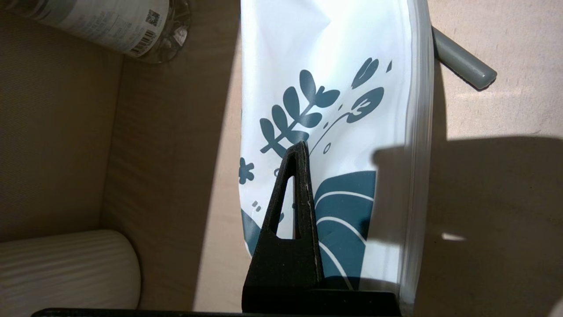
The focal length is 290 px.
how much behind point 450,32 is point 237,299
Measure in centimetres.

About 5.7 centimetres

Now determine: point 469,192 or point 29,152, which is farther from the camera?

Point 29,152

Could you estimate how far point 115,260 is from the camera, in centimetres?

About 23.6 centimetres

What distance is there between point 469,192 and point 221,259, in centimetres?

About 16.1 centimetres

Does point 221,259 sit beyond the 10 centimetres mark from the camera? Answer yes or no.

Yes

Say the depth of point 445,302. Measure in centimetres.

About 13.6 centimetres

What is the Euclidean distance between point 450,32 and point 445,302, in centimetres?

About 13.2 centimetres

